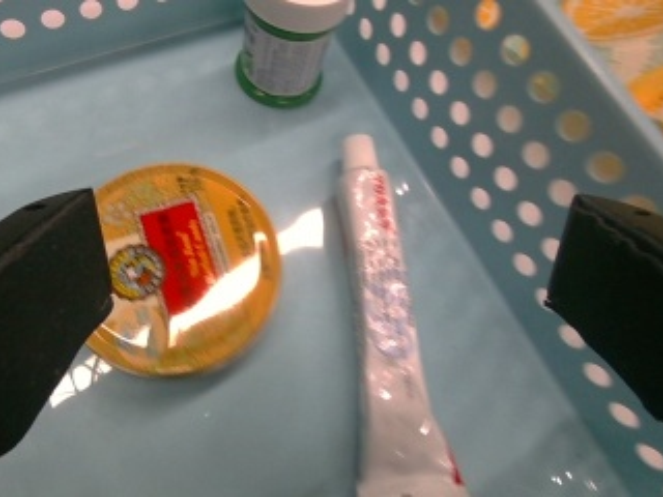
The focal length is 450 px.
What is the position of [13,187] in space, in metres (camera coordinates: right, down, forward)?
(-0.119, -0.023, 0.159)

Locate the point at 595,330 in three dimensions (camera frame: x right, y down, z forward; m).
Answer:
(0.044, 0.014, 0.079)

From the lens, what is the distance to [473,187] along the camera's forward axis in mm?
179

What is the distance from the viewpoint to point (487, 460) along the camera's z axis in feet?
0.543

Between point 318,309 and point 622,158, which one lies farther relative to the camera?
point 318,309

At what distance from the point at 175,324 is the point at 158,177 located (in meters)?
0.050

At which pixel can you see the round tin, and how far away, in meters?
(185, 272), 0.139 meters

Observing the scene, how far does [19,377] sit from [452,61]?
161 mm

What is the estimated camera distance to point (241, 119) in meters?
0.191

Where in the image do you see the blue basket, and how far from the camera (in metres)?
[438,94], 0.177 metres

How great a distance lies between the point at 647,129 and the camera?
124 millimetres

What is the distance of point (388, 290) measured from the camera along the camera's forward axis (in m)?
0.158

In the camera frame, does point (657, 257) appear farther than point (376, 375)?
No

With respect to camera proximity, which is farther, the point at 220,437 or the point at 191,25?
the point at 191,25

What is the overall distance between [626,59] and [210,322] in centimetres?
19.0

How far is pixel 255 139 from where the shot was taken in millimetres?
189

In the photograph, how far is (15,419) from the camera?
0.058 metres

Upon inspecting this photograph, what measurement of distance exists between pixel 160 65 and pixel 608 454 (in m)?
0.237

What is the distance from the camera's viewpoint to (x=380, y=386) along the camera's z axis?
14.9 cm
